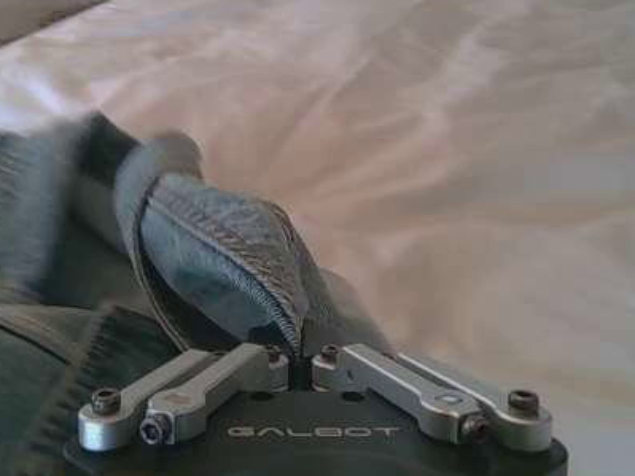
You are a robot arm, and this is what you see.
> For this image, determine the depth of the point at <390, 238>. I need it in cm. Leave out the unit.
46.2
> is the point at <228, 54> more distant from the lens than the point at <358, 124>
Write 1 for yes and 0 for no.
1
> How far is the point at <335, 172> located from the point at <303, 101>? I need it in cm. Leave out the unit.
11.1
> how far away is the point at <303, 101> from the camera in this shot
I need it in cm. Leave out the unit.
60.5
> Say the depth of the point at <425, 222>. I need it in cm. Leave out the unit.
47.4
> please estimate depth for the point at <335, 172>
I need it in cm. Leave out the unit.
53.2
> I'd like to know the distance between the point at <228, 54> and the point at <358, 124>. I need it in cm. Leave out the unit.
23.1
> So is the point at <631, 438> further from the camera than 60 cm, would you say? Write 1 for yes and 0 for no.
0
